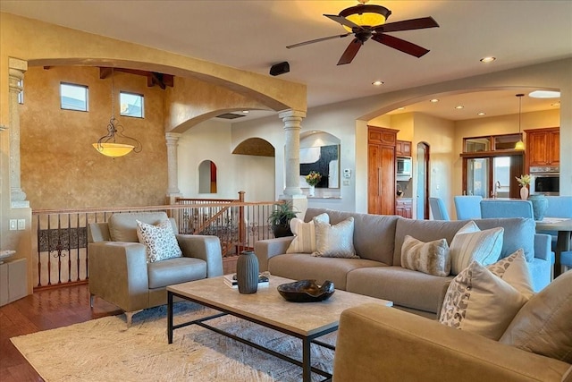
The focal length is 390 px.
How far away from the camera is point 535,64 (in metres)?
5.53

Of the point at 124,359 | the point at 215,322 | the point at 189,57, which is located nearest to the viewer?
the point at 124,359

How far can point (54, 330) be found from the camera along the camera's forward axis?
325 cm

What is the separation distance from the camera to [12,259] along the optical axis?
159 inches

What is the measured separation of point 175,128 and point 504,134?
8080 mm

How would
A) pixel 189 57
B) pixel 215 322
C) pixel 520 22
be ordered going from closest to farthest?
pixel 215 322 < pixel 520 22 < pixel 189 57

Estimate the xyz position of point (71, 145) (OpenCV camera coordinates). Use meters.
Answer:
(-4.74, -1.00, 8.64)

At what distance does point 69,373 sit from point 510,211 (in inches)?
166

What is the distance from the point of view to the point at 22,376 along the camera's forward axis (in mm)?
2457

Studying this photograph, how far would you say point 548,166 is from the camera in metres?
8.54

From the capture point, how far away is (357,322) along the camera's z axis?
1433 millimetres

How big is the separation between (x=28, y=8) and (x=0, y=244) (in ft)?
7.71

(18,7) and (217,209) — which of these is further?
(217,209)

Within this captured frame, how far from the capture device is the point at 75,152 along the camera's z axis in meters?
8.70

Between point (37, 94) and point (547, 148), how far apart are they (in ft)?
36.1

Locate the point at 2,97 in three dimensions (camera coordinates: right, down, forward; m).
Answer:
(-2.84, -0.93, 3.92)

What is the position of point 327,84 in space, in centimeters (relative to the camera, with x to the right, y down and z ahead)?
(71, -181, 666)

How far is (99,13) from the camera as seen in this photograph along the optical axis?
3916mm

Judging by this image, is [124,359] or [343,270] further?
[343,270]

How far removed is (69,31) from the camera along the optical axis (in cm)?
431

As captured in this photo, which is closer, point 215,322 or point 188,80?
point 215,322

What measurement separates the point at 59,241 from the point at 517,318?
5554 mm

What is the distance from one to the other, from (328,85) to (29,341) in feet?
17.9
